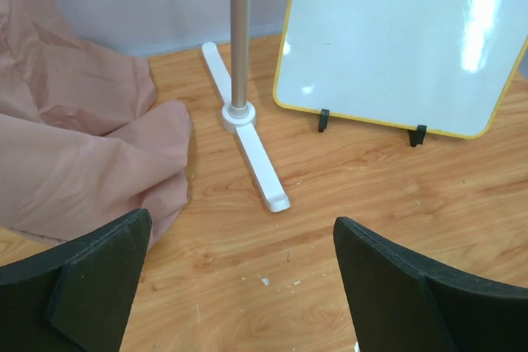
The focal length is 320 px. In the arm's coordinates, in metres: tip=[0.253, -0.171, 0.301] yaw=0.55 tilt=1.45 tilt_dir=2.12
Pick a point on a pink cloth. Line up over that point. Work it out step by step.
Pink cloth: pixel (53, 155)
Where the gripper would land: (238, 322)
Error right in the image ~ -0.131 m
Error up in the image ~ 0.065 m
Image right, in the arm's axes = (cos(yaw), sin(yaw)) = (cos(0.55), sin(0.55)) = (0.853, 0.523)
Image up, in the arm's axes = (-sin(yaw), cos(yaw)) = (-0.523, 0.853)
Move = error right * image right + error up * image up = -0.131 * (0.853, 0.523) + 0.065 * (-0.523, 0.853) = (-0.146, -0.013) m
Target = tip + move = (0.253, -0.171) + (-0.146, -0.013) = (0.107, -0.184) m
Length of the move = sqrt((-0.146)**2 + (-0.013)**2) = 0.147 m
Lined up to begin with (within 0.02 m)? 0.147 >= 0.02, so no
